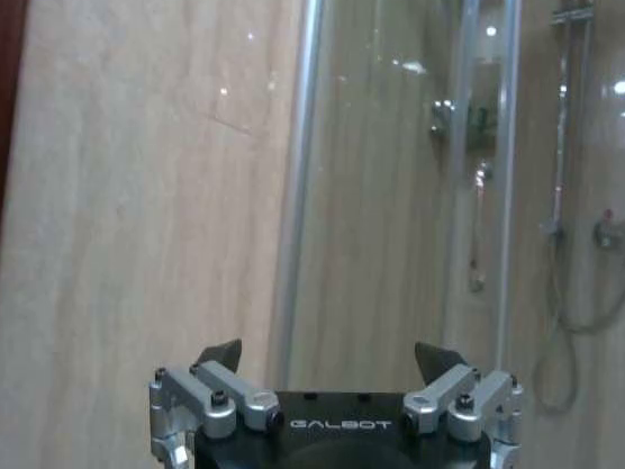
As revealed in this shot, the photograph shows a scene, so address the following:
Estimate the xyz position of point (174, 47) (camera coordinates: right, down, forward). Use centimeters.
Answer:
(-24.4, -24.9, 64.4)

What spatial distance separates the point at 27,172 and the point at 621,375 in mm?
1500

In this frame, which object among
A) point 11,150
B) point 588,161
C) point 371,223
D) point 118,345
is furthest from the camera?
point 588,161

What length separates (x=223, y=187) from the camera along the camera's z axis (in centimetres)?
71.1

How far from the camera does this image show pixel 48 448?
537 millimetres

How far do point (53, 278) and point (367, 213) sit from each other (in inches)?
20.84

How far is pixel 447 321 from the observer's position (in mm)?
588

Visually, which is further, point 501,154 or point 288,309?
point 288,309

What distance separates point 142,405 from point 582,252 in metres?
1.324

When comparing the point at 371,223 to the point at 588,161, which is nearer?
the point at 371,223

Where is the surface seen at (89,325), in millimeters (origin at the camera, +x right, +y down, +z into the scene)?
(-348, 107, 567)

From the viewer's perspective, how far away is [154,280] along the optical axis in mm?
630

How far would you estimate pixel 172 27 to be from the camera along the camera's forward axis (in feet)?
2.099

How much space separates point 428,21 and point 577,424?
3.557 feet

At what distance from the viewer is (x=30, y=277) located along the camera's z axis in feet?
1.698

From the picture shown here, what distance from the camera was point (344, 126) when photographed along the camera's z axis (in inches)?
30.80

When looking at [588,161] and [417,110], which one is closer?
[417,110]

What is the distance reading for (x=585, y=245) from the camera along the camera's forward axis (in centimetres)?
119.3

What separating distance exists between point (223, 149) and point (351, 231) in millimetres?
280

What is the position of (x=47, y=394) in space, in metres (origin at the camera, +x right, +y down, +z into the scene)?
(-0.390, 0.176, 0.534)

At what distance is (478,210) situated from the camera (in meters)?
0.572

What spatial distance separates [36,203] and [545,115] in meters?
1.489

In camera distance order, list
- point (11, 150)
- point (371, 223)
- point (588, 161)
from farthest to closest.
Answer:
1. point (588, 161)
2. point (371, 223)
3. point (11, 150)
